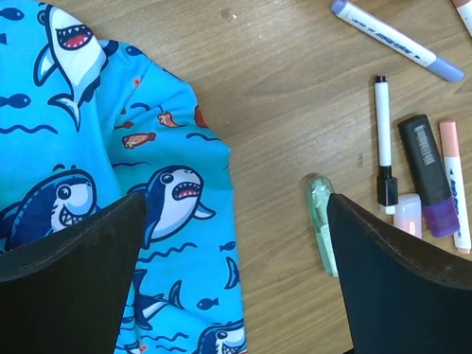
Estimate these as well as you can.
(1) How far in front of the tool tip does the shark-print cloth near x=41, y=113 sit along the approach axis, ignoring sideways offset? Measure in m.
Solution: 0.078 meters more.
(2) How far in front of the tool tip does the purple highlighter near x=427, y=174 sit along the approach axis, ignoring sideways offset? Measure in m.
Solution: 0.099 meters more.
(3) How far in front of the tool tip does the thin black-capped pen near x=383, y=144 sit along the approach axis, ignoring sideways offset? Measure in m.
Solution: 0.114 meters more.
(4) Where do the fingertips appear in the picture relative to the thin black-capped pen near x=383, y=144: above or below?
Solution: The fingertips appear below the thin black-capped pen near x=383, y=144 in the picture.
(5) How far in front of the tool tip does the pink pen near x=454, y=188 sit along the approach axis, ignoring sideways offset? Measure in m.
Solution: 0.099 meters more.
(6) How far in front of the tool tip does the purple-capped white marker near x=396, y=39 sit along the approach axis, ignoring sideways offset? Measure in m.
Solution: 0.164 meters more.
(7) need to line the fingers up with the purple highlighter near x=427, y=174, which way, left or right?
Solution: Should be right.
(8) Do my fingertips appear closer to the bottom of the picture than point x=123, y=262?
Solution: No.
